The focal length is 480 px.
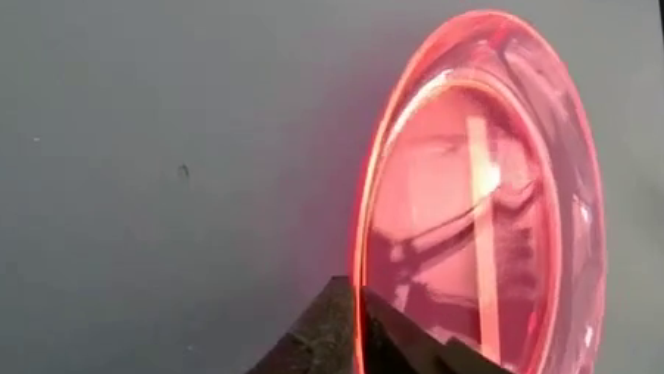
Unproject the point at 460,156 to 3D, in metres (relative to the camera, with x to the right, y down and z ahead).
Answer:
(0.044, -0.010, 0.170)

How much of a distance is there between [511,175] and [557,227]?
0.112 ft

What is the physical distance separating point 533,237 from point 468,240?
3.9cm

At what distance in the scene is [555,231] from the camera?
19.9cm

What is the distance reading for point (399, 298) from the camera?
0.145m

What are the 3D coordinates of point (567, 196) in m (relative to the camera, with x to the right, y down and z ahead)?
(0.097, 0.004, 0.203)

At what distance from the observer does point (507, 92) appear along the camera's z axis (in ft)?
0.595

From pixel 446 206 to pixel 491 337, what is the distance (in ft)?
0.167

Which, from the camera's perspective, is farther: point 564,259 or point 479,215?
point 564,259

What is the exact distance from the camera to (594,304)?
207 mm

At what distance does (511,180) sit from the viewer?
0.186m

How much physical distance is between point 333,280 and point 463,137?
91 millimetres

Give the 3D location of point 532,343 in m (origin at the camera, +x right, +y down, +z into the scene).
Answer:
(0.076, 0.060, 0.184)

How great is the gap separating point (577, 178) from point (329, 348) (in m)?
0.171

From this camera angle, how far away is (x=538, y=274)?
0.192 meters

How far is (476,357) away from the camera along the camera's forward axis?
0.226ft

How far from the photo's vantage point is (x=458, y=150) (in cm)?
16.9

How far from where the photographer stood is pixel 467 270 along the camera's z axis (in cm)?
16.9

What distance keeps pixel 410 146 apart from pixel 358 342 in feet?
0.259

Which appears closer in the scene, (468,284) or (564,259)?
(468,284)

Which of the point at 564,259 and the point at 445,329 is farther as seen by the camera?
the point at 564,259
